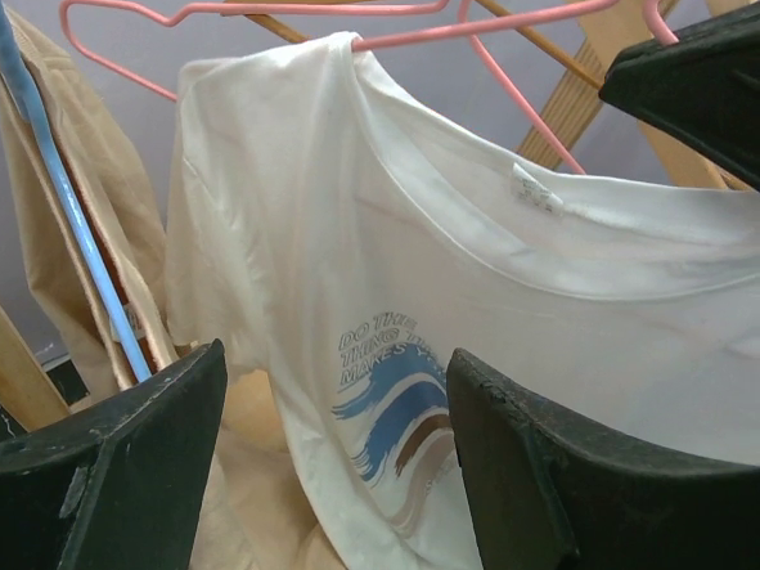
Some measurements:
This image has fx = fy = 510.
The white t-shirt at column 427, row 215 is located 94 millimeters from the end effector's fingertips.
